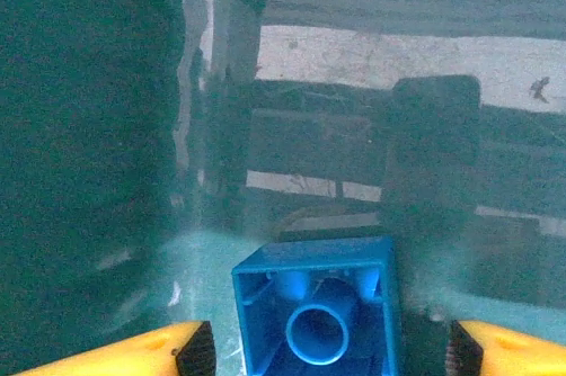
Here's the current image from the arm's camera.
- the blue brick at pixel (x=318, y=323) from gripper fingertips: 0.3 in
